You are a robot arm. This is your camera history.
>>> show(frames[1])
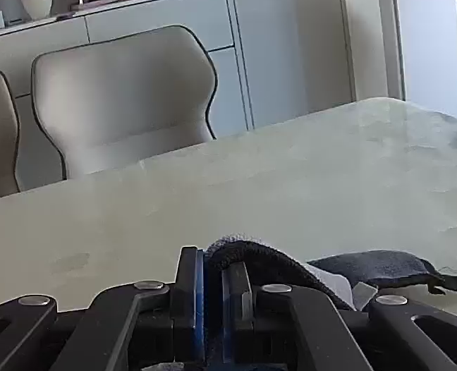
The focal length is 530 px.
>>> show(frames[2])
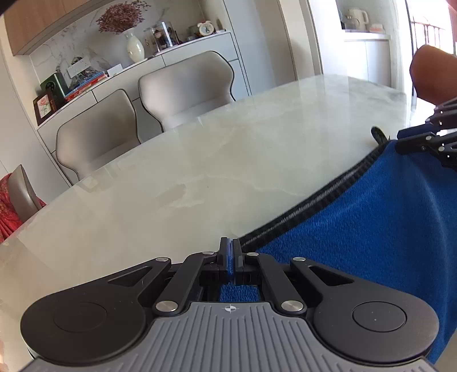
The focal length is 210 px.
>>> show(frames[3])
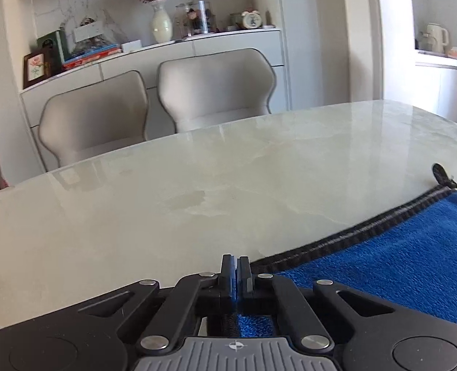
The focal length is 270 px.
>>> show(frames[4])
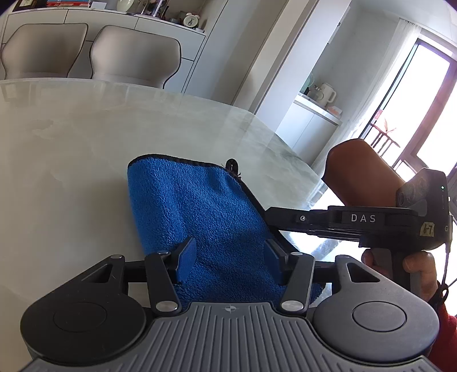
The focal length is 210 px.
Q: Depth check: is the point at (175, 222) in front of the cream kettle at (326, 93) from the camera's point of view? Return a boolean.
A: true
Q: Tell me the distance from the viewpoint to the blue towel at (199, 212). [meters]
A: 0.179 meters
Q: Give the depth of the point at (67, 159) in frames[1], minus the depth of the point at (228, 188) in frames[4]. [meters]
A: 1.003 meters
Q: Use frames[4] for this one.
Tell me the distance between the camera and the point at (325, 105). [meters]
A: 2.036 meters
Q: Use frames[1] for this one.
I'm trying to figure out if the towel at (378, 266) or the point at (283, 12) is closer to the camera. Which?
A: the towel at (378, 266)
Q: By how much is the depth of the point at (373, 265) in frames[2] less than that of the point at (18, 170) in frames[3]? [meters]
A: 0.949 meters
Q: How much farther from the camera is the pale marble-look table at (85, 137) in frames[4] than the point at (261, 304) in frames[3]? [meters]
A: 0.131 meters
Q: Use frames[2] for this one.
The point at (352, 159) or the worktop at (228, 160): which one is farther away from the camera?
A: the worktop at (228, 160)
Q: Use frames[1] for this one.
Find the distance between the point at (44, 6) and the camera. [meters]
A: 1.429 meters
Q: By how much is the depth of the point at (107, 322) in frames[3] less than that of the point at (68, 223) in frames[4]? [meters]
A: 0.078 meters
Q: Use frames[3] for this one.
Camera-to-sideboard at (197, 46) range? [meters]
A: 1.091 meters
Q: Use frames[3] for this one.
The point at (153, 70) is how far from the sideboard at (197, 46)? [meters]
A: 0.219 meters
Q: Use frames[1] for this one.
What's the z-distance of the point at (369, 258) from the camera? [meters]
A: 0.417 meters
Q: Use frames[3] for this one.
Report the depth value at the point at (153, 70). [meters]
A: 1.088 meters
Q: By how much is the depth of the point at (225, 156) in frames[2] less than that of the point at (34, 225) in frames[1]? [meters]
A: 0.294 meters
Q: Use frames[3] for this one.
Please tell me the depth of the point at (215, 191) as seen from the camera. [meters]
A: 0.306 meters
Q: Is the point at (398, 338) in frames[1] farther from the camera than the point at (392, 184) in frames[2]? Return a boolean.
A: false
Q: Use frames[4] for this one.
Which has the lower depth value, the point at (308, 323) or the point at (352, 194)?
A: the point at (308, 323)
